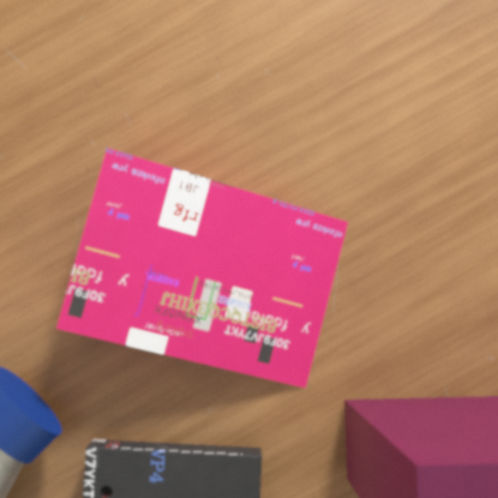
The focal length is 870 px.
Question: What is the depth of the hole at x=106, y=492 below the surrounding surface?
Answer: 0.5 cm.

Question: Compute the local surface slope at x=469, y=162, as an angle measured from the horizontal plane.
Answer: 0°.

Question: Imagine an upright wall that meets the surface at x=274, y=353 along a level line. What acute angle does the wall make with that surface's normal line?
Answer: 19°.

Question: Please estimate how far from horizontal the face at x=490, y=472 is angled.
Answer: 0°.

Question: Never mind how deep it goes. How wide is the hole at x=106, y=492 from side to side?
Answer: 0.4 cm.

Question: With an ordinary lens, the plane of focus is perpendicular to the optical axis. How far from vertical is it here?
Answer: 87°.

